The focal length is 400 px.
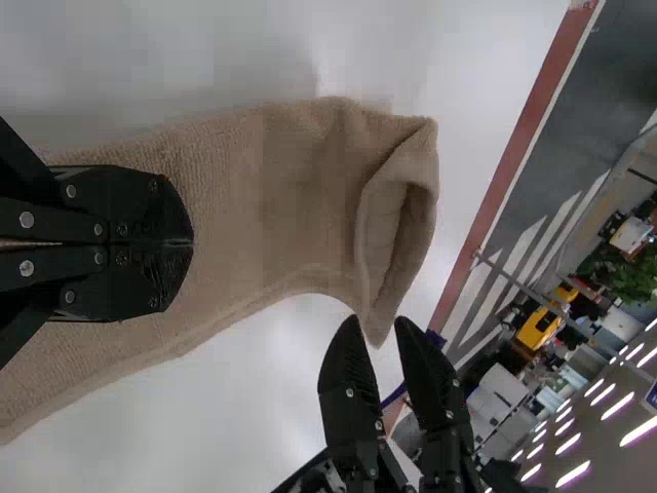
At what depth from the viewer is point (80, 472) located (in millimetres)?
335

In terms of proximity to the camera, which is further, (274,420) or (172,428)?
(274,420)

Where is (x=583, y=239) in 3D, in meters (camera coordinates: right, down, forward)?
(4.735, -0.051, 7.404)

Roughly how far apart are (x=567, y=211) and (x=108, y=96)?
237.14 inches

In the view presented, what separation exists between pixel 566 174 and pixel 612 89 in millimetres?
891

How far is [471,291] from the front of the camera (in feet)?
14.497

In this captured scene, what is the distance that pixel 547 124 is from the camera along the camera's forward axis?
2.952 m

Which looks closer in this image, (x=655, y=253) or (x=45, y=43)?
(x=45, y=43)

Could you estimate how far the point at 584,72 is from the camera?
2825mm

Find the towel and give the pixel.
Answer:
(237, 205)

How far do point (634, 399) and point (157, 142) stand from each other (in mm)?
9004

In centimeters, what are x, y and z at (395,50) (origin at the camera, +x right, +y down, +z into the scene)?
(4.8, -13.5, 28.3)

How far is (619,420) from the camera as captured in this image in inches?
262.02

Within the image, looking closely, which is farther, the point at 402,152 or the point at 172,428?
the point at 172,428

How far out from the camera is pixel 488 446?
8.069 meters

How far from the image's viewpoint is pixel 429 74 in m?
0.323

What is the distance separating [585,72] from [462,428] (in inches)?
133.11

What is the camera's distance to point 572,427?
298.24 inches
